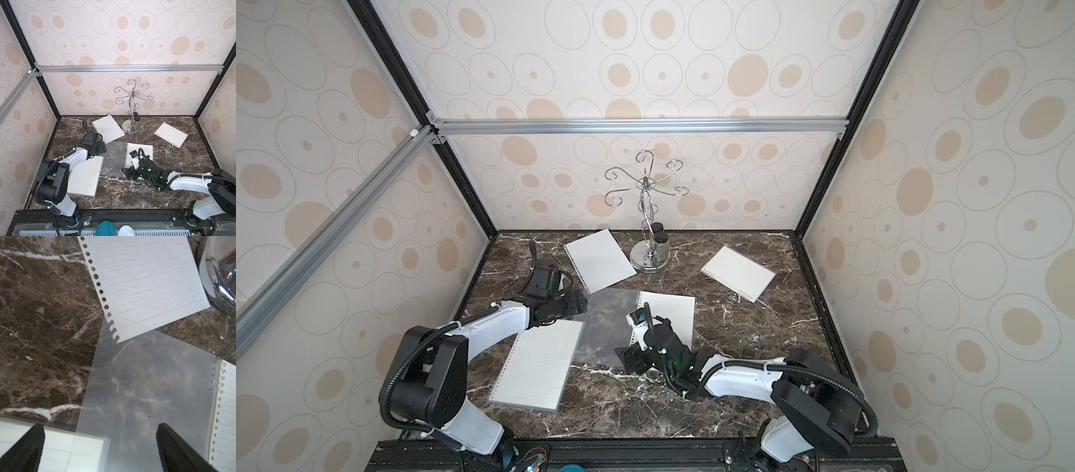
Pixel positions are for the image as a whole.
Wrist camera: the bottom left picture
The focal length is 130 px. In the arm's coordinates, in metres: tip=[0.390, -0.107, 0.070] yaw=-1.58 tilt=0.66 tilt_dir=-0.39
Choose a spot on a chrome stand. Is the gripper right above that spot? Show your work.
Chrome stand: pixel (232, 277)
Going straight down, the gripper lands at: (86, 411)
Gap right in the picture ~ 0.236 m
Gap up in the picture ~ 0.183 m
Picture right, in the arm's axes = (cos(yaw), sin(yaw)) = (cos(-1.58), sin(-1.58)) = (-0.009, -1.000)
Picture up, in the arm's axes = (-sin(yaw), cos(yaw)) = (1.000, -0.009)
Move = gap right * picture right + gap up * picture up = 0.236 * (-0.009, -1.000) + 0.183 * (1.000, -0.009) = (0.181, -0.238) m
Goal = tip + move = (0.390, -0.107) + (0.181, -0.238) = (0.571, -0.345) m
Distance to move = sqrt(0.181**2 + (-0.238)**2) = 0.299 m
Lined up (within 0.02 m)? 0.299 >= 0.02, so no
